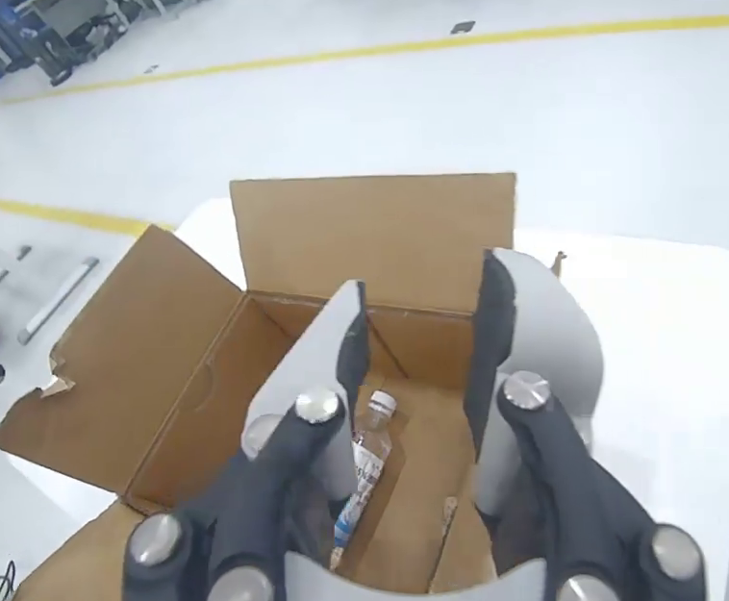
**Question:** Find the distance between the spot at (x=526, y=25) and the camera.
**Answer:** Close to 2101 millimeters.

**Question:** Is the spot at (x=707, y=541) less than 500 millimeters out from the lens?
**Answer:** Yes.

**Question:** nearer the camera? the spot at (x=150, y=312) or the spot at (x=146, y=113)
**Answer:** That would be the spot at (x=150, y=312).

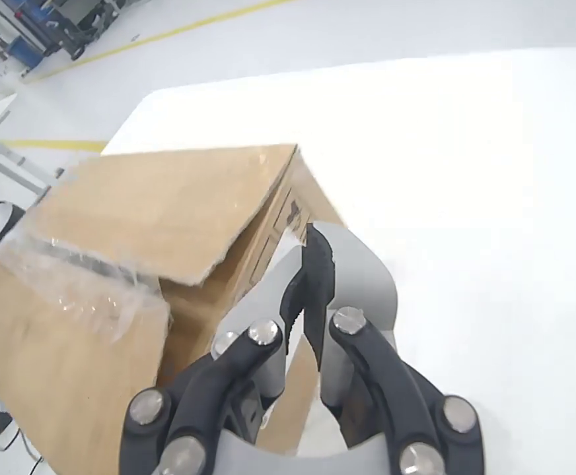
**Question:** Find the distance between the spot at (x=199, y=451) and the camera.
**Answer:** Close to 54 millimeters.

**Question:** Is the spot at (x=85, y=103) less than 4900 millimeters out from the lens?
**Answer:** Yes.

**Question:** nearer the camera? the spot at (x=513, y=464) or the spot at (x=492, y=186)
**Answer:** That would be the spot at (x=513, y=464).

